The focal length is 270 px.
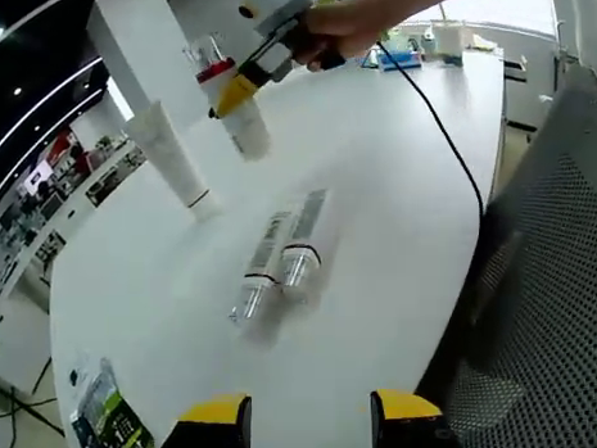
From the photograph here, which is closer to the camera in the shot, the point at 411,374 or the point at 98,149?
the point at 411,374

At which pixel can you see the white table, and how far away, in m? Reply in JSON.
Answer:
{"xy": [385, 179], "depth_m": 0.297}

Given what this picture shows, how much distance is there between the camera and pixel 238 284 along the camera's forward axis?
25.1 cm

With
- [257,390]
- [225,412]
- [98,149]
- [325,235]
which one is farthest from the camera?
[98,149]

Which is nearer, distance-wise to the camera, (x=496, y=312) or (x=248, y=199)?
(x=496, y=312)

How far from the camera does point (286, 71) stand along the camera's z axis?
0.27 m

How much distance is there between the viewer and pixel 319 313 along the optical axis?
19.7cm

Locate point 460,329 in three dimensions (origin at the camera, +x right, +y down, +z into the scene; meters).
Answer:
(0.111, 0.067, 0.150)

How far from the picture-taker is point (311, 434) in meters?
0.13

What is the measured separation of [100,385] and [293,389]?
0.791 feet

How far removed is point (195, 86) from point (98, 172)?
1.32 metres

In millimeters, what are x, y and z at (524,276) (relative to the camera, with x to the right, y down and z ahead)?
(147, 26, 129)

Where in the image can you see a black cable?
(448, 140)

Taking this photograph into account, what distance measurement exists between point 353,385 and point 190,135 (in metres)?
1.00

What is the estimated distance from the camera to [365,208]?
27.0 centimetres

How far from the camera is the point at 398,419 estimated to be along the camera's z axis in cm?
7.1

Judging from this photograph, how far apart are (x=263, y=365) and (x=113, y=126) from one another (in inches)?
251.40

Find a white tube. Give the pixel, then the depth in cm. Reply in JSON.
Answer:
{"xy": [173, 153], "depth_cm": 32.8}

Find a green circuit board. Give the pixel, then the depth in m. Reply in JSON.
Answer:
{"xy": [103, 415], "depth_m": 0.175}

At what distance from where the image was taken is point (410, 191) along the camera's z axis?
0.876 ft

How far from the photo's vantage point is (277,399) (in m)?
0.15
